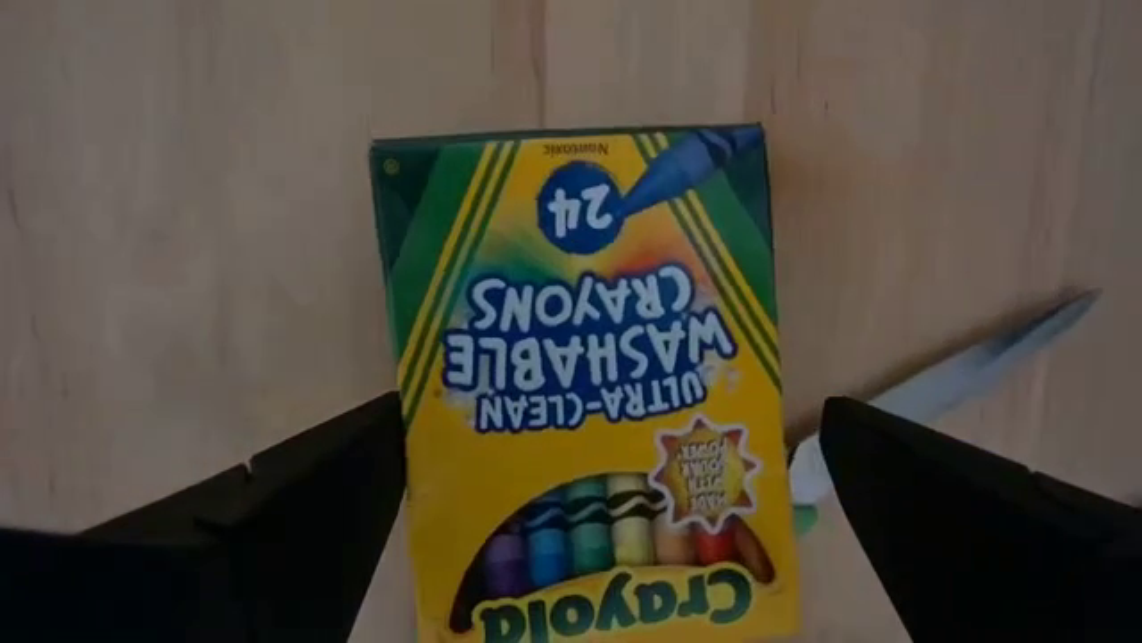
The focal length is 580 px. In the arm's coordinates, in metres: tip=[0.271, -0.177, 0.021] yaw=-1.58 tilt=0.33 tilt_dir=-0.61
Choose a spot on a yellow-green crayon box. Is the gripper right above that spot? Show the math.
Yellow-green crayon box: at (598, 374)
Going straight down, the gripper lands at: (628, 426)
Offset right in the image ~ -0.005 m
Offset up in the image ~ 0.010 m
Image right, in the arm's axes = (cos(yaw), sin(yaw)) = (cos(-1.58), sin(-1.58)) = (-0.009, -1.000)
Image up, in the arm's axes = (-sin(yaw), cos(yaw)) = (1.000, -0.009)
Move = offset right * image right + offset up * image up = -0.005 * (-0.009, -1.000) + 0.010 * (1.000, -0.009) = (0.010, 0.005) m
Target = tip + move = (0.271, -0.177) + (0.010, 0.005) = (0.281, -0.172) m
Length of the move = sqrt(0.010**2 + 0.005**2) = 0.011 m
Lined up (within 0.02 m)? 0.011 < 0.02, so yes
